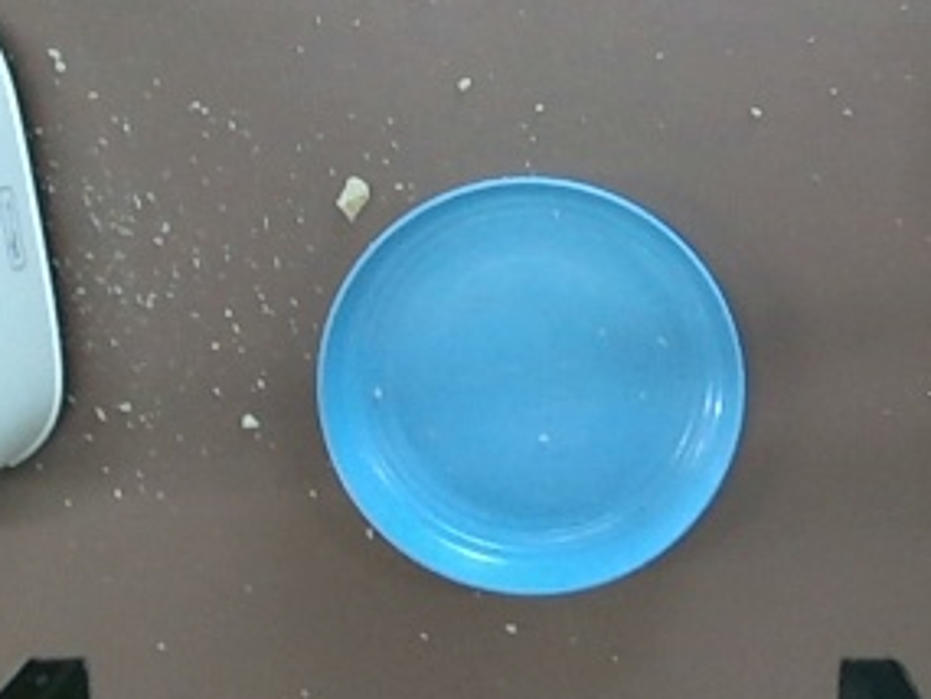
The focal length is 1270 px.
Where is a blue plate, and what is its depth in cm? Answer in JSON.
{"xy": [527, 347], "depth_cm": 59.9}
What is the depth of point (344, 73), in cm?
59.5
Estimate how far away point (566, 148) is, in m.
0.596
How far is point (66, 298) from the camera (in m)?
0.611
